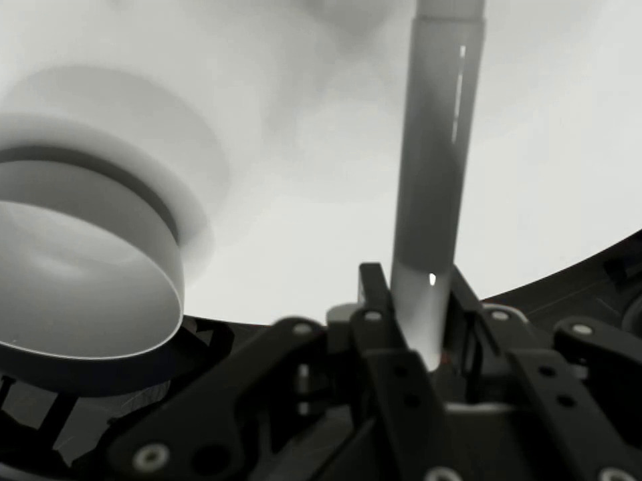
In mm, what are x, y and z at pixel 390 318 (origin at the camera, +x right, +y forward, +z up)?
(18, 128, -20)

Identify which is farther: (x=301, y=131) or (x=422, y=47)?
(x=301, y=131)

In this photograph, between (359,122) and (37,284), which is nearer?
(359,122)

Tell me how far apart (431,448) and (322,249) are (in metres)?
0.315

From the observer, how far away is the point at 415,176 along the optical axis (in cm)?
13.2

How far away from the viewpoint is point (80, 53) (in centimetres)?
25.9

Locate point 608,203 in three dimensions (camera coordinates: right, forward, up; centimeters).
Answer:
(20.3, 34.8, 2.6)

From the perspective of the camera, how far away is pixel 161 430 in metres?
0.087

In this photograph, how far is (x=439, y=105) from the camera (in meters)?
0.124

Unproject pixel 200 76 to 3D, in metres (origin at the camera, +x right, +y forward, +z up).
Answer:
(-0.066, 0.270, 0.090)

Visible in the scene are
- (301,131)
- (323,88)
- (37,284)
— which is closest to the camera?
(323,88)

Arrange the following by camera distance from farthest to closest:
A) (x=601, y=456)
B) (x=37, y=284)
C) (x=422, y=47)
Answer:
(x=37, y=284) → (x=422, y=47) → (x=601, y=456)

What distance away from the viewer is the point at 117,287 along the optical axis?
0.394m

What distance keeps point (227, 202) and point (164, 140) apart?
63 mm

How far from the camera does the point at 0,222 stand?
0.349 metres

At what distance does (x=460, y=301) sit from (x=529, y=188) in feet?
0.747

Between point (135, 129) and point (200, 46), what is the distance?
2.85 inches

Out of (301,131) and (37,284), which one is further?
(37,284)

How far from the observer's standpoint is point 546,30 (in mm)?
251

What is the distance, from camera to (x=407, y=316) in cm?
14.5

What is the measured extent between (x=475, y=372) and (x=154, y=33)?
0.224 metres

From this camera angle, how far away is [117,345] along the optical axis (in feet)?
1.245

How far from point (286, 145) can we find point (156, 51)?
0.090 meters
